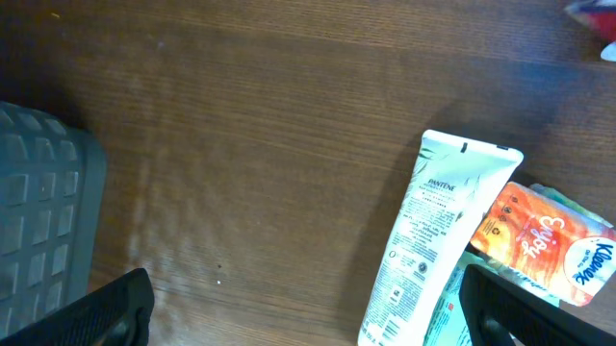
fingertip plane to the white Pantene tube at pixel (465,167): 5.4 in
left/right shift for the white Pantene tube at pixel (465,167): Right by 4.6 in
